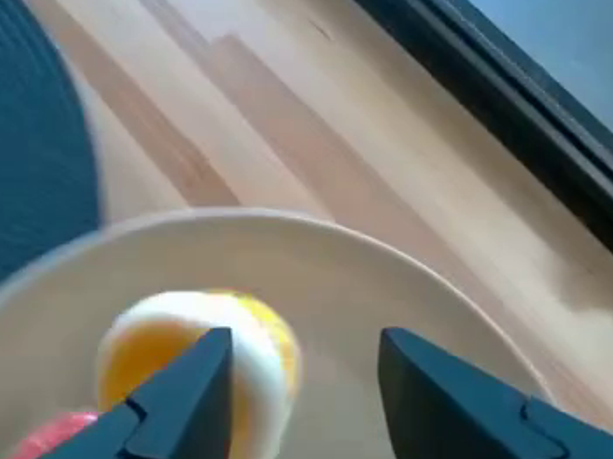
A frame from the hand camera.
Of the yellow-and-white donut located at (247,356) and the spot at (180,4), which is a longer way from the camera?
The spot at (180,4) is deeper.
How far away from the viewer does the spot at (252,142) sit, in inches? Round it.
Approximately 9 inches.
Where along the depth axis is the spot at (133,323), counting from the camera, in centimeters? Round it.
Maybe 14 centimeters.
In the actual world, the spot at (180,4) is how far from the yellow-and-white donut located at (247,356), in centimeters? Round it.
Just about 19 centimeters.
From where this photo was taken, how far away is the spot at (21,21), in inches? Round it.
Approximately 9 inches.
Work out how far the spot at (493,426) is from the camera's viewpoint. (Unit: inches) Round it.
It's about 3 inches away.
